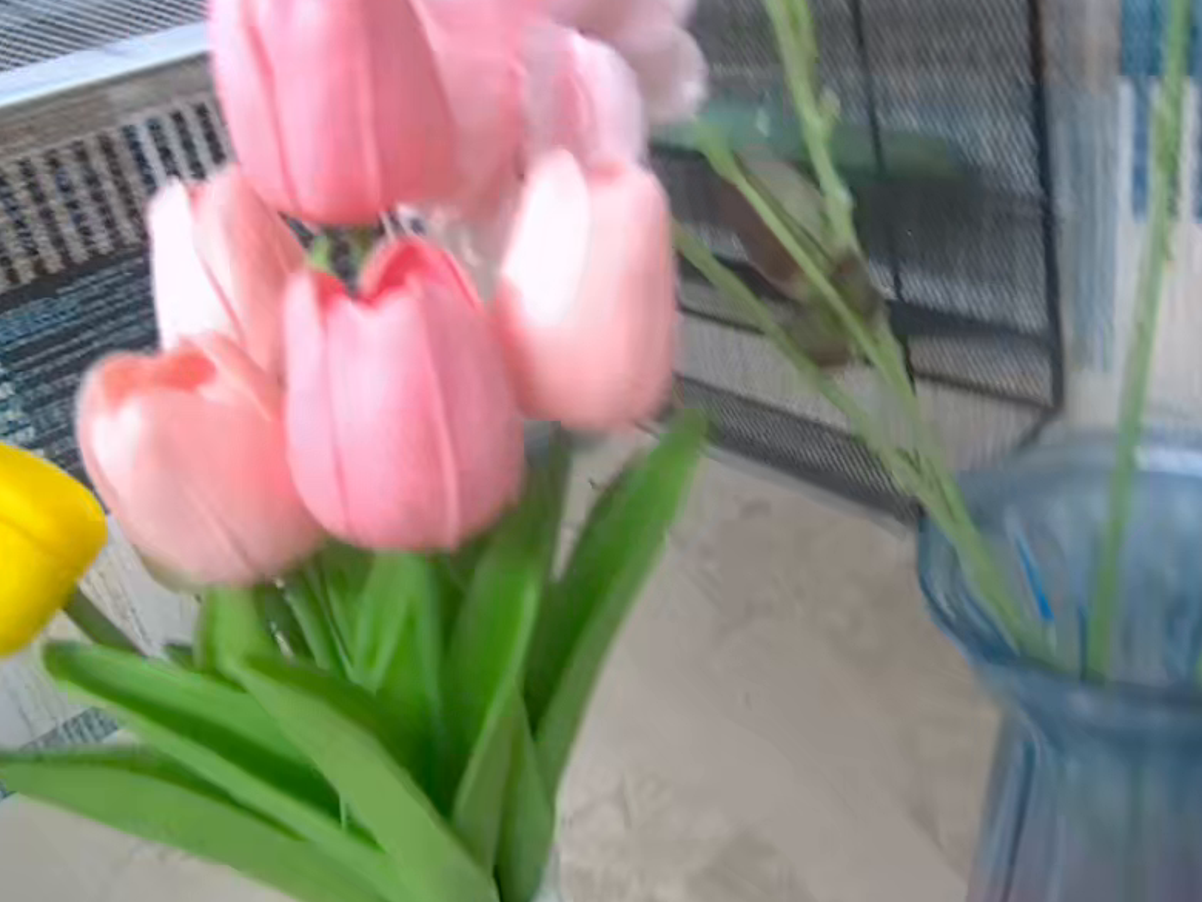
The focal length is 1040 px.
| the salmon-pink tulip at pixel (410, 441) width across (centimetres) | 3 |
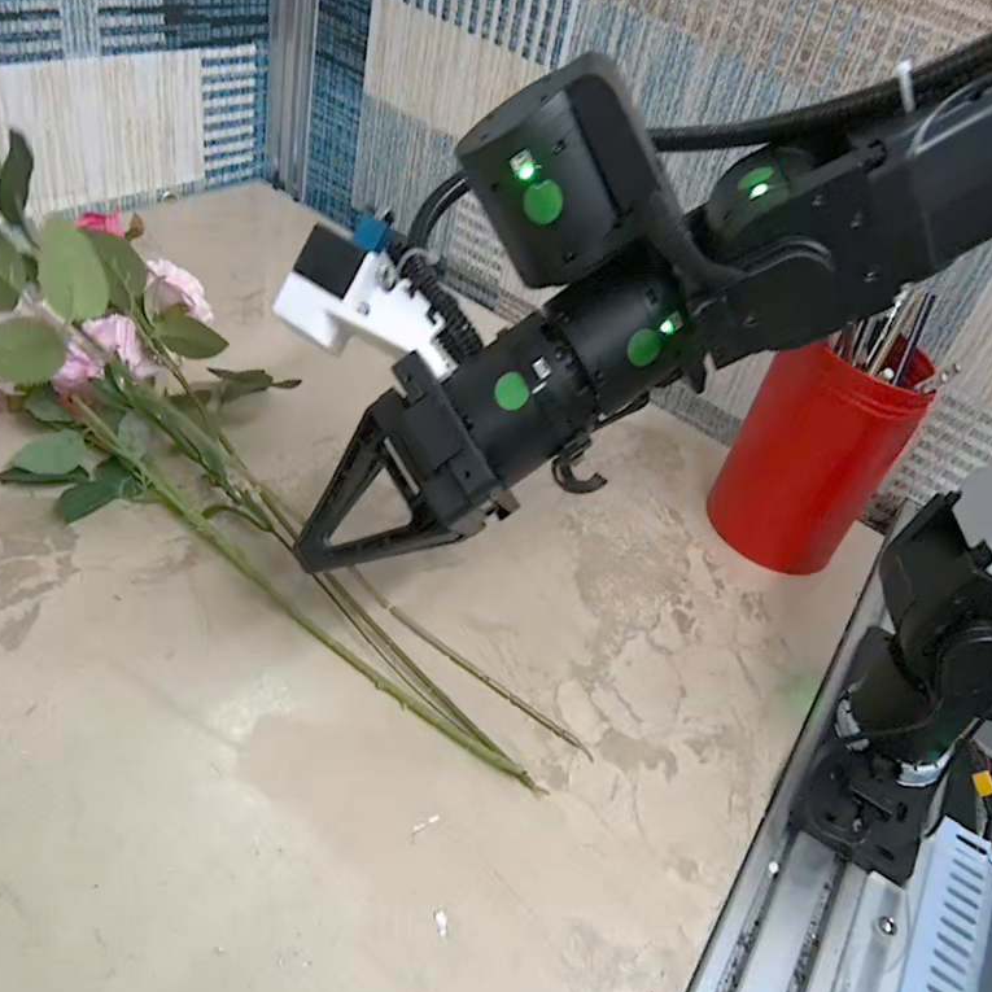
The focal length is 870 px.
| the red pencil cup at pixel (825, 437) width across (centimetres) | 10 |
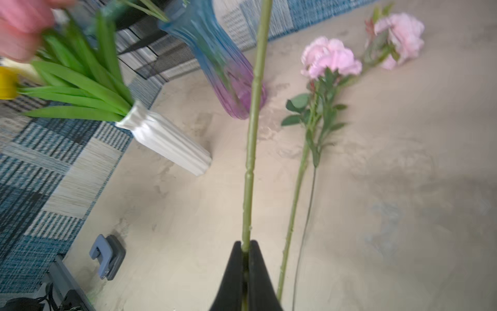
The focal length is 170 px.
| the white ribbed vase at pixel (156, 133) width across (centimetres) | 6 |
